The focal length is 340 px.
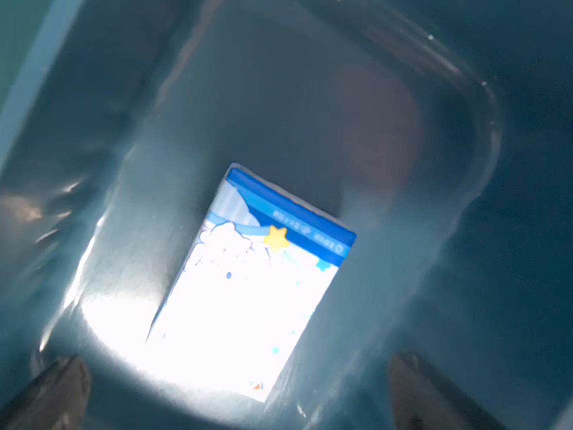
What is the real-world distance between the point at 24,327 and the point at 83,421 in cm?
5.5

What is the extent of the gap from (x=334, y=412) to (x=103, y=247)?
0.127 m

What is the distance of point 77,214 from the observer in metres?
0.127

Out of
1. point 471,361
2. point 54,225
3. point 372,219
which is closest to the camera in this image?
point 54,225

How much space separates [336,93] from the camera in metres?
0.143

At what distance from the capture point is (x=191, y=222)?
143 mm

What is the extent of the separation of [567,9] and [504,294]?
8.4 cm

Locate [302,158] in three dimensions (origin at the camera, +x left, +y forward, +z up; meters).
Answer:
(-0.006, 0.146, 0.023)

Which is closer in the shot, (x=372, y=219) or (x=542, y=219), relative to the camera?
(x=542, y=219)

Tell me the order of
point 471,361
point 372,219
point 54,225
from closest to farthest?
point 54,225 → point 471,361 → point 372,219

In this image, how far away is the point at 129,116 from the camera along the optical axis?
0.128 meters

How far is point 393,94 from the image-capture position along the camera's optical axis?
147mm

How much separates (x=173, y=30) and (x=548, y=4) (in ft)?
0.393

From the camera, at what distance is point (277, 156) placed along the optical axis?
0.144m

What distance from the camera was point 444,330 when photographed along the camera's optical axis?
0.488 feet

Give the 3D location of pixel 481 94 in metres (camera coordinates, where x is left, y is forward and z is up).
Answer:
(-0.080, 0.154, 0.048)

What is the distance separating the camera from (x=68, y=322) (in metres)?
0.142

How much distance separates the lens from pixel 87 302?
5.56 inches

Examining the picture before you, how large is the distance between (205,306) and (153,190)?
50 millimetres

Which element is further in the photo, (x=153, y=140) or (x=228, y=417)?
(x=228, y=417)

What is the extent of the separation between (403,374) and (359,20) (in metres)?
0.120

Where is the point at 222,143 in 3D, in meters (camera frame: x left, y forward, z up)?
(0.028, 0.139, 0.029)

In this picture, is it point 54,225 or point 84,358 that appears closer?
point 54,225
